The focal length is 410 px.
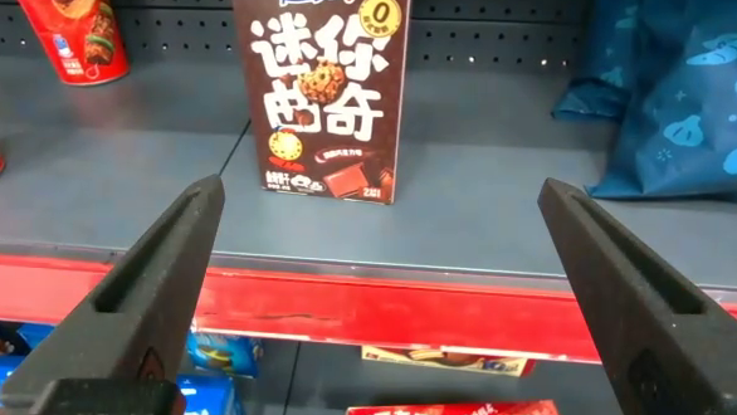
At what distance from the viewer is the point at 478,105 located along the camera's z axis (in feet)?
1.318

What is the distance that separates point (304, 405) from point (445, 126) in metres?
0.473

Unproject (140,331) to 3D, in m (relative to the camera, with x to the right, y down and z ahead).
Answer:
(-0.040, 0.022, 0.071)

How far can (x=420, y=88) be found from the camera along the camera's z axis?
16.91 inches

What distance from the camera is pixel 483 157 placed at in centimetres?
32.9

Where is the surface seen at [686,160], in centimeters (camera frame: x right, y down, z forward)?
(20.0, -3.0, 26.4)

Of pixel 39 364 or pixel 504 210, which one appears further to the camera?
pixel 504 210

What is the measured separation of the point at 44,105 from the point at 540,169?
1.483 ft

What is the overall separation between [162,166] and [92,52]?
0.198 m

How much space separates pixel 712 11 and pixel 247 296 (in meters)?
0.330

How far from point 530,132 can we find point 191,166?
28.2 centimetres

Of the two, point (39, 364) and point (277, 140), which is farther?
point (277, 140)

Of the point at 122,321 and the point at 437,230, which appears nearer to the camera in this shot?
the point at 122,321

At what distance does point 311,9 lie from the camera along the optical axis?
21.7 centimetres

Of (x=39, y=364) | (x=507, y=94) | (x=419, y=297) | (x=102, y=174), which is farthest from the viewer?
(x=507, y=94)

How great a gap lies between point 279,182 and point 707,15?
28.9 cm

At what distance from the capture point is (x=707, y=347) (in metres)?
0.070

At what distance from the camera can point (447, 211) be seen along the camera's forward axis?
0.276 meters

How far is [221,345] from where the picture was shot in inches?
23.54

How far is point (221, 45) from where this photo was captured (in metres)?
0.454

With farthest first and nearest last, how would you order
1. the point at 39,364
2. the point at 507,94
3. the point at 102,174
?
the point at 507,94, the point at 102,174, the point at 39,364

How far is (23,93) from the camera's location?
394mm

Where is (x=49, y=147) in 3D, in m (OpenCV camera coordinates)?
(-0.262, -0.049, 0.323)
